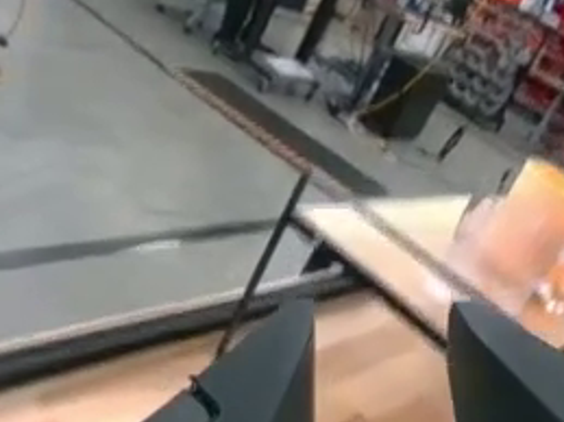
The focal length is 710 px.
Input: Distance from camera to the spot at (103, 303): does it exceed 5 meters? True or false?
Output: false
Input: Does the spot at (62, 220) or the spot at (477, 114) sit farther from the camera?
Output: the spot at (477, 114)
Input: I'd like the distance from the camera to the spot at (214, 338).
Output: 0.60 meters
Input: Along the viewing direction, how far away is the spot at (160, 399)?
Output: 0.51 meters
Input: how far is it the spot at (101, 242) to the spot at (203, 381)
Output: 2.04 meters
